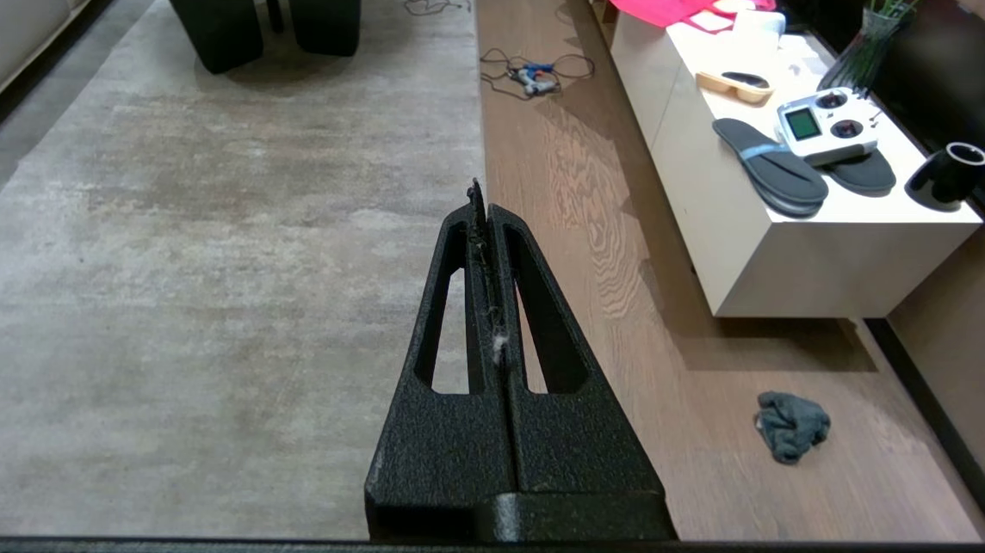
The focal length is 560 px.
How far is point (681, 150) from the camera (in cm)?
137.7
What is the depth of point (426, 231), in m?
1.490
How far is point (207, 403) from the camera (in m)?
1.179
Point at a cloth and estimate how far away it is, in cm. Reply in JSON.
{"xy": [792, 418], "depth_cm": 110.4}
